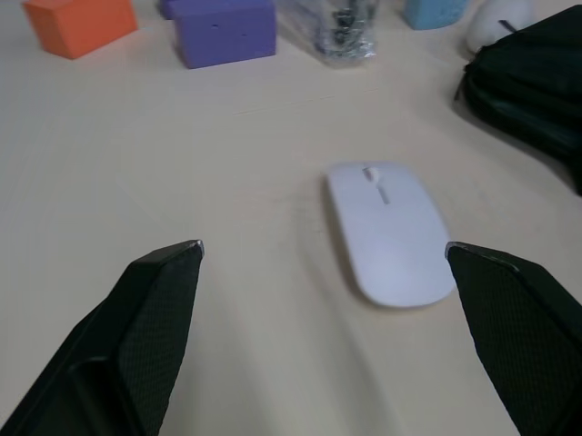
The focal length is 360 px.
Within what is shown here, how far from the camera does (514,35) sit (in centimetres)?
31.9

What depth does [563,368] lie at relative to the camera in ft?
0.198

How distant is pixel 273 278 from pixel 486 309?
0.405 ft

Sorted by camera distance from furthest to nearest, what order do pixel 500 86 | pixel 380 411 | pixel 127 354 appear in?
1. pixel 500 86
2. pixel 380 411
3. pixel 127 354

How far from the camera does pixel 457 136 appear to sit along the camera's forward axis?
292 mm

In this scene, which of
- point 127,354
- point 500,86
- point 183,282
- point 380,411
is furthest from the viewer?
point 500,86

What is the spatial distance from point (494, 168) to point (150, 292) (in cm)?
26.7

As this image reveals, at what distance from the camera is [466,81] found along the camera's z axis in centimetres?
30.4

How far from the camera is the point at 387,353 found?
16.2 cm

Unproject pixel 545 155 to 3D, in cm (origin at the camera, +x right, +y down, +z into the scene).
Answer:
(19.4, -4.9, 27.2)

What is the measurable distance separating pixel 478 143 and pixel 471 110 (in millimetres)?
49

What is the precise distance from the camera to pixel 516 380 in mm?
72

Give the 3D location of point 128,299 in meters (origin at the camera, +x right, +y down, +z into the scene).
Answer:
(-0.030, 0.015, 0.065)

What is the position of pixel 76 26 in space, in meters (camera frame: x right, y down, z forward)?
(-0.215, -0.192, 0.352)

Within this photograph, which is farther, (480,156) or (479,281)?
(480,156)

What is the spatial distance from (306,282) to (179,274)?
115 millimetres

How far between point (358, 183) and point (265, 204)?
6.2 centimetres

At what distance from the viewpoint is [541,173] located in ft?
0.848

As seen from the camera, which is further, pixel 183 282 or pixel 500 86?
pixel 500 86

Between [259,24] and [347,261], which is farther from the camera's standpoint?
[259,24]

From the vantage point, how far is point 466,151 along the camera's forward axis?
277mm

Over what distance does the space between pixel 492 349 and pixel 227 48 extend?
1.156 ft

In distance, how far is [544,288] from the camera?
0.225ft
